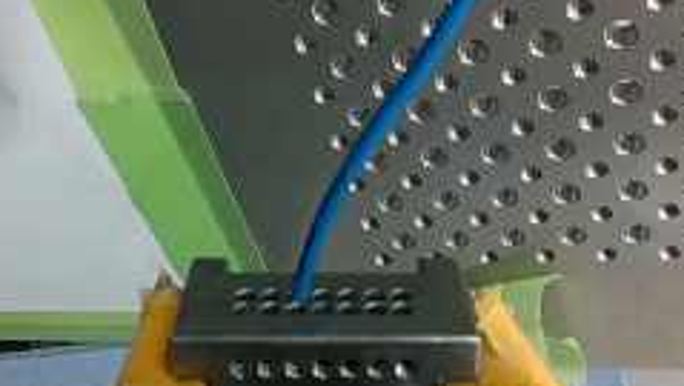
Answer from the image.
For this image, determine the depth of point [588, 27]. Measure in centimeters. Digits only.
24.5

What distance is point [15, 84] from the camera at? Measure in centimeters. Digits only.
31.0

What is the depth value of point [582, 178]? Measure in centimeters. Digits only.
28.5

